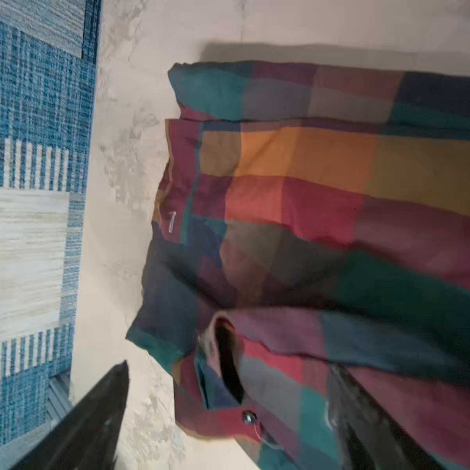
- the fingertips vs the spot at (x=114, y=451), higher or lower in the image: Higher
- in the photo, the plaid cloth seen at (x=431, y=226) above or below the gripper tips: Above
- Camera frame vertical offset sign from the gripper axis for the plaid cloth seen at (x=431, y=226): Up
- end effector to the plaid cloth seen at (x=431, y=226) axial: 7 cm
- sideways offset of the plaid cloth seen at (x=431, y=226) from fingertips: Right 11 cm
